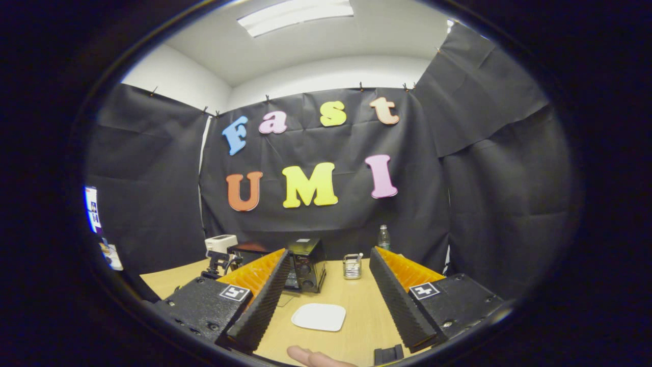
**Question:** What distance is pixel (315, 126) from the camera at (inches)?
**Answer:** 43.6 inches

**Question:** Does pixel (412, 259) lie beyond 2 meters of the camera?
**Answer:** No

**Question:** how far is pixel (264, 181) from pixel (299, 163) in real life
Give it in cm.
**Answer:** 28.3 centimeters

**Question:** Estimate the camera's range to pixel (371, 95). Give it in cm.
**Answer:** 109.6 centimeters

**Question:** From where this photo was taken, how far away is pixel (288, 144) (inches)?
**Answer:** 43.7 inches

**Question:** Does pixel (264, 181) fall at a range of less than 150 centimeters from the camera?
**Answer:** Yes

